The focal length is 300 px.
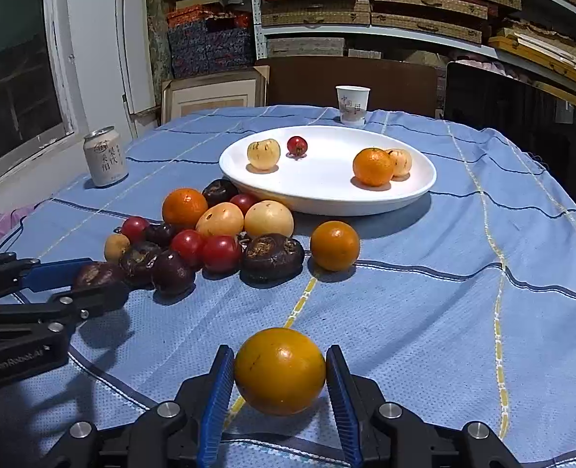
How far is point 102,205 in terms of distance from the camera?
0.364m

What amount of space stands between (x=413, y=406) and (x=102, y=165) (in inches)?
19.37

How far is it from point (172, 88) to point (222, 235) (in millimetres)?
1668

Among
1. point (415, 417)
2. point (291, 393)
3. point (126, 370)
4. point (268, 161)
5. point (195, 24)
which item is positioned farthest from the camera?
point (195, 24)

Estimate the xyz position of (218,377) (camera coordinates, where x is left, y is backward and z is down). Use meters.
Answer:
(0.024, -0.092, 0.048)

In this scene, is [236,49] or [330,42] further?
[236,49]

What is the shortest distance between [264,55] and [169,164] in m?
1.254

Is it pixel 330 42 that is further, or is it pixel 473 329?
pixel 330 42

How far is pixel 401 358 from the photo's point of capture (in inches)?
5.95

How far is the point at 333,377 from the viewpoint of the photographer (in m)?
0.096

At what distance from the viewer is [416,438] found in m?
0.056

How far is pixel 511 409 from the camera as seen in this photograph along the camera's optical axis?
0.114 metres

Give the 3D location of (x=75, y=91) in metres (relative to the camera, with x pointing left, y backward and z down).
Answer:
(1.019, -1.089, -0.752)

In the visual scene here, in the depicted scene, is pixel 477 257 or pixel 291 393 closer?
pixel 291 393

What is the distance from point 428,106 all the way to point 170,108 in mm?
1376

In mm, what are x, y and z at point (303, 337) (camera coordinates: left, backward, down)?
(-6, -114, 40)

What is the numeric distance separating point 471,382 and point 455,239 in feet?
0.502

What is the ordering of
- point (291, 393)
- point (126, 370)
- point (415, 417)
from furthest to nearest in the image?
1. point (126, 370)
2. point (291, 393)
3. point (415, 417)

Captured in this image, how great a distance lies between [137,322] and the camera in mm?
190

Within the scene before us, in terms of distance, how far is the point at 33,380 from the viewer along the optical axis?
0.442 feet

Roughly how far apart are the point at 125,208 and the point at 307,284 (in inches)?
10.53

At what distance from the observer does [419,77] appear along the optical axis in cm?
117.9

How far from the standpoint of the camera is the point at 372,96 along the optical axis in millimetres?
1294
